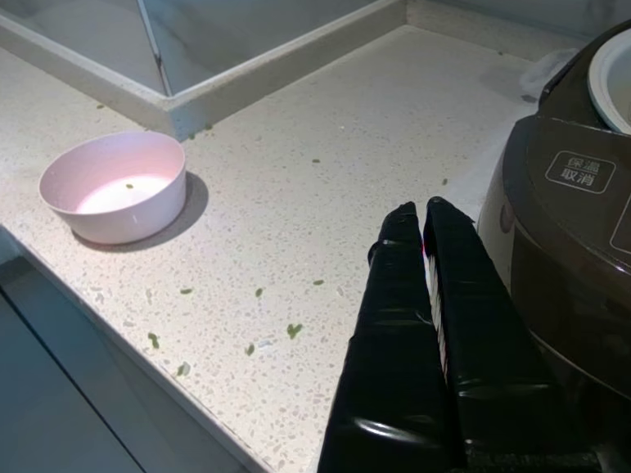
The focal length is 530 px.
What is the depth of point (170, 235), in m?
0.462
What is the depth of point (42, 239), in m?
0.460
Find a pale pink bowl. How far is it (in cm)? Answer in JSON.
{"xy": [113, 182], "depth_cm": 51.0}
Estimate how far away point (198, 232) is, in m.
0.464
